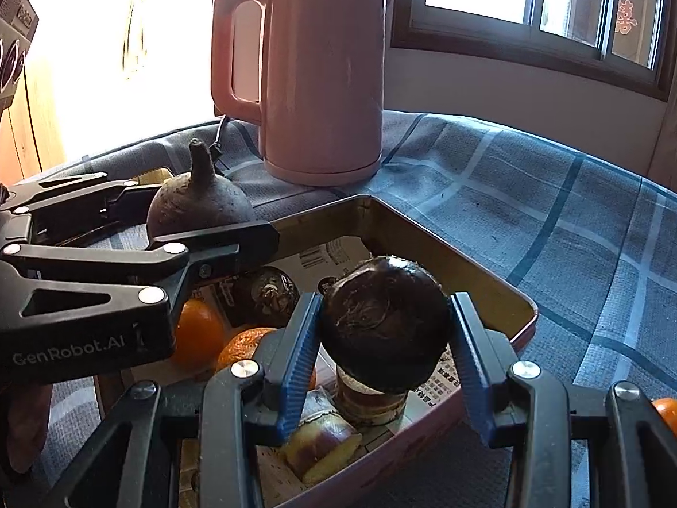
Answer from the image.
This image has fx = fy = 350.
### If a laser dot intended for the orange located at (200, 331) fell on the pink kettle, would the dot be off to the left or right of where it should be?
right

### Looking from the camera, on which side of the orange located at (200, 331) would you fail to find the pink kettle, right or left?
left

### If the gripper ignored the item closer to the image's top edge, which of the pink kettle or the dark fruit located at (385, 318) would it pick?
the dark fruit

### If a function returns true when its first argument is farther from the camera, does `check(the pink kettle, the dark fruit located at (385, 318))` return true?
yes

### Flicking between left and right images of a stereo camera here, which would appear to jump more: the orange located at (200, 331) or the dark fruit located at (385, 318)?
the dark fruit

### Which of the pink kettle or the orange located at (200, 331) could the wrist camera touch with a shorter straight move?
the orange

